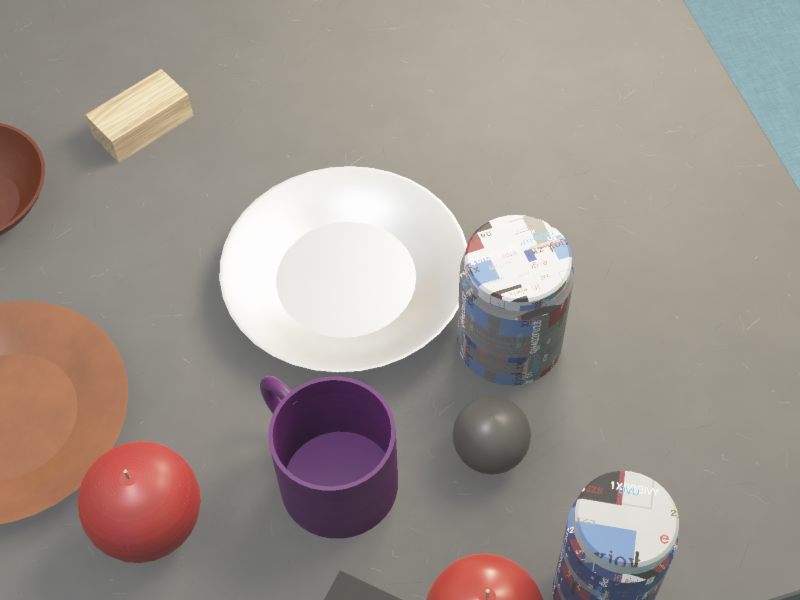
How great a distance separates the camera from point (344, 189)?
3.409 ft

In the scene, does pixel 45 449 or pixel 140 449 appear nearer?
pixel 140 449

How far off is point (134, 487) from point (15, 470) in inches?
5.49

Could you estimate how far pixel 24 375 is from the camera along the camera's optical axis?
96.0 cm

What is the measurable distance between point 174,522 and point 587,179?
1.515 ft

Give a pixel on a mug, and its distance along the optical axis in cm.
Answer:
[332,452], 91.8 cm

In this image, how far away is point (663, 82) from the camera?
111.9cm

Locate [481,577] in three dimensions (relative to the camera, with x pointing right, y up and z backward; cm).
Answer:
(5.2, -17.8, -79.2)

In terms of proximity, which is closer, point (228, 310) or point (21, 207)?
point (228, 310)

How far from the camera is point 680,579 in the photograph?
0.864m

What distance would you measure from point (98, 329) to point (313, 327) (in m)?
0.168

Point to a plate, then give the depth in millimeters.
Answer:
(343, 269), 1009 millimeters

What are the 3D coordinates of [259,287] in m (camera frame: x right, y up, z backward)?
(-0.113, 0.010, -0.994)

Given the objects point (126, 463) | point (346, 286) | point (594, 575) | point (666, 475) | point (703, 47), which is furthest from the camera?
point (703, 47)

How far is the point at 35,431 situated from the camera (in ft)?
3.061

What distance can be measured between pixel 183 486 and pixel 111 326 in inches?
7.81

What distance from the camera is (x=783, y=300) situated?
3.244 ft

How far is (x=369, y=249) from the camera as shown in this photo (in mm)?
1019

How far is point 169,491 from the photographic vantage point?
833 millimetres
